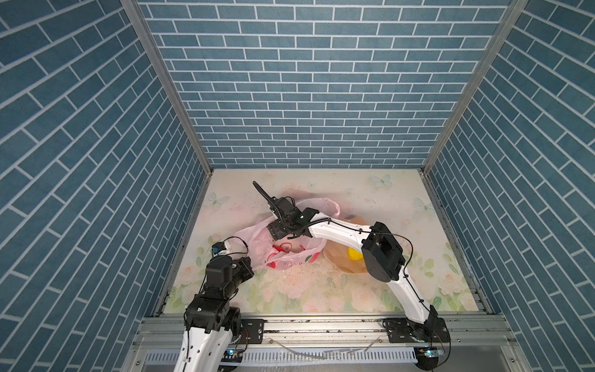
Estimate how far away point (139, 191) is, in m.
0.756
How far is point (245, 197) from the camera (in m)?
1.121
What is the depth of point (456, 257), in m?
0.933
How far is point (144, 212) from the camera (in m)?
0.777
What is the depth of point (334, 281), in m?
0.862
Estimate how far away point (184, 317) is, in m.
0.536
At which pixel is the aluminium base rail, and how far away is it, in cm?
(159, 331), 76.3 cm
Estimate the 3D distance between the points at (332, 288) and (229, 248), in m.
0.402
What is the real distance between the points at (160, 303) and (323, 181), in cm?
85.0
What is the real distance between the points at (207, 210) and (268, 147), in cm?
42.3
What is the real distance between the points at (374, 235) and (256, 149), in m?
0.796
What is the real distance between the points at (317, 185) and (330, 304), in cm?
55.7
